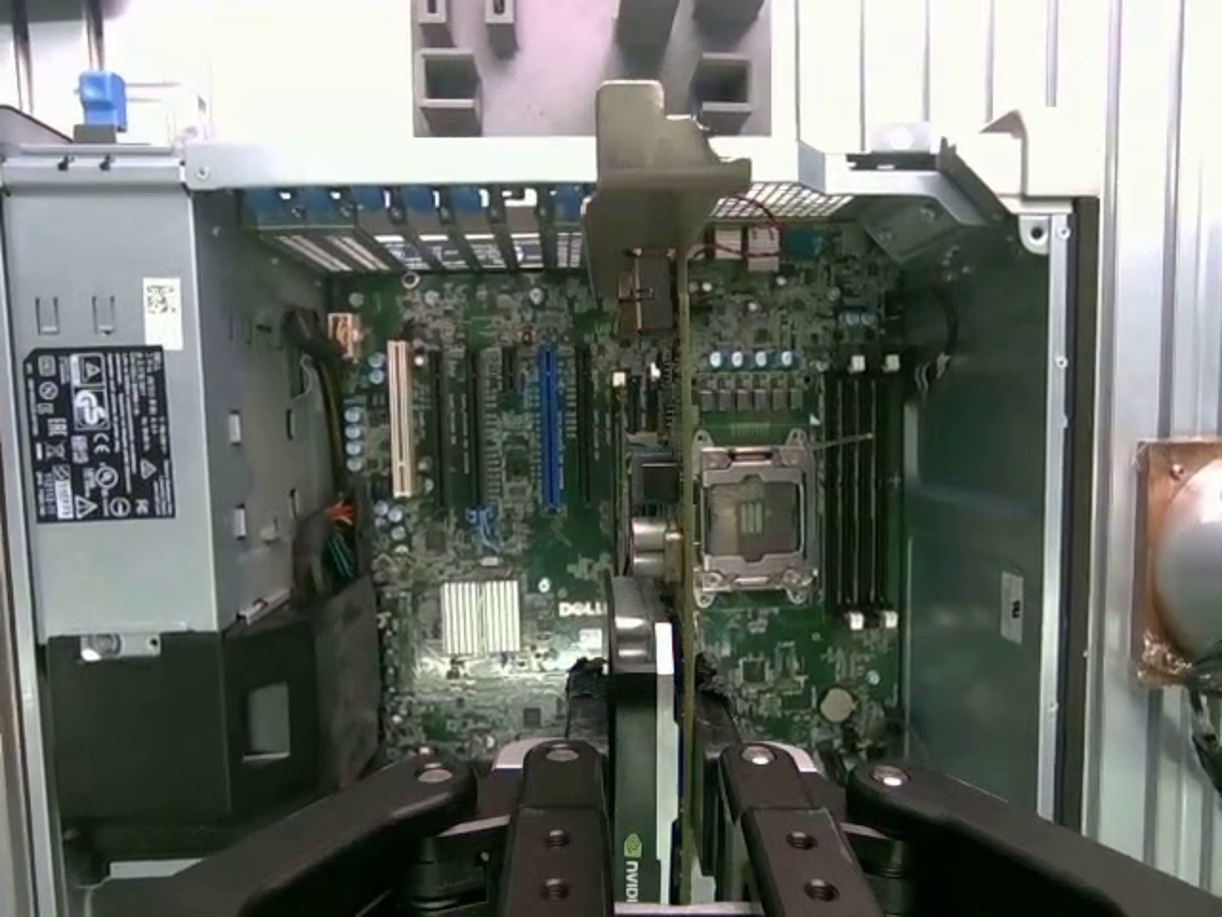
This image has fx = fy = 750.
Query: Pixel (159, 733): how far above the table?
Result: 166 millimeters
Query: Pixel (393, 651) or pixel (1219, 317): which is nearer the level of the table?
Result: pixel (1219, 317)
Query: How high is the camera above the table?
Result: 452 millimeters
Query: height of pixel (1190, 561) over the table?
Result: 35 millimeters
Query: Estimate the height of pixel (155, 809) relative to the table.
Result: 166 millimeters
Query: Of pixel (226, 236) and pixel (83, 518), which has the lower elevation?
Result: pixel (226, 236)
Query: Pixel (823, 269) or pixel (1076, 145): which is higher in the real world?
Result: pixel (1076, 145)
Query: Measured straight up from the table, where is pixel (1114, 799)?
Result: 0 millimeters
